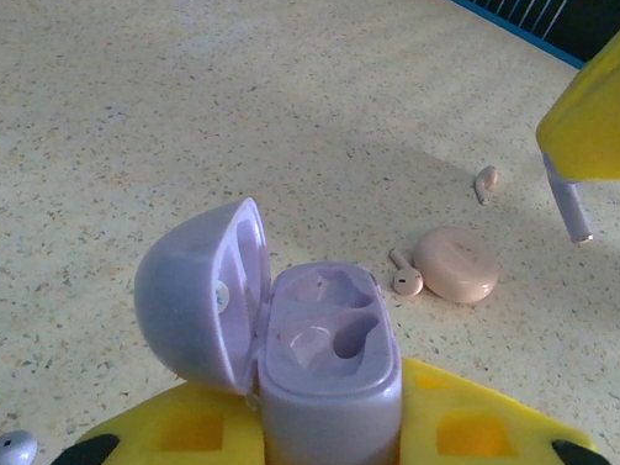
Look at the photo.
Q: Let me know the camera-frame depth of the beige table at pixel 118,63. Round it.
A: 14 inches
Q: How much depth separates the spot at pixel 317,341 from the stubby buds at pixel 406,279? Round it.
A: 7 inches
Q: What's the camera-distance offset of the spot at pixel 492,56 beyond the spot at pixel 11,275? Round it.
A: 12 inches
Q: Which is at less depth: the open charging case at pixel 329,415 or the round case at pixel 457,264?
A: The open charging case
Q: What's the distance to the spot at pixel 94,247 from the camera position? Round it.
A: 10 inches
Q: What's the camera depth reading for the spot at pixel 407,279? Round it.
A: 10 inches
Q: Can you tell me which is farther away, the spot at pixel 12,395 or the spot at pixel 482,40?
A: The spot at pixel 482,40
